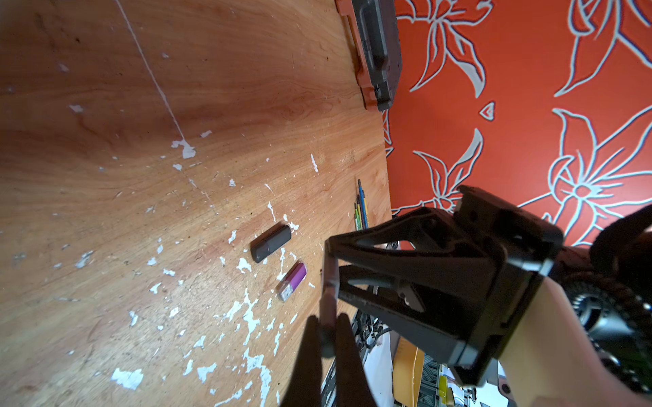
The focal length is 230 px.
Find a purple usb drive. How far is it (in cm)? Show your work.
Pixel: (297, 273)
Opposite edges: (279, 296), (304, 265)
Size in the image = sqrt((304 - 279)^2 + (296 - 265)^2) = 40 px
True size ≈ 4.6 cm
Depth = focal length * true size / size in the image = 230 * 4.6 / 40 = 26.4 cm
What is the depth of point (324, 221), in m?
0.350
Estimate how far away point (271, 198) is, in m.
0.248
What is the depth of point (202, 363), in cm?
17.9
